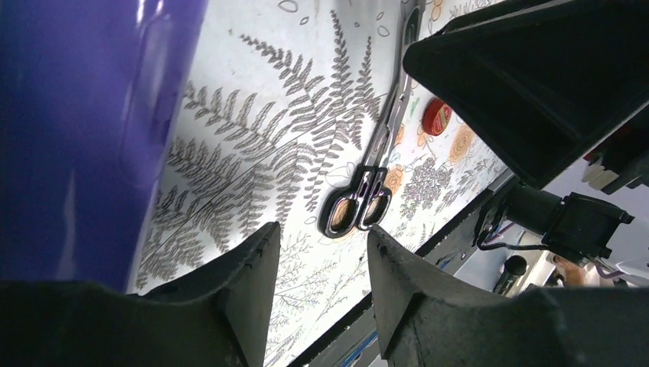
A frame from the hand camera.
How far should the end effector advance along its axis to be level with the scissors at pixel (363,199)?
4.9 cm

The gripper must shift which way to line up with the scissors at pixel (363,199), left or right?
right

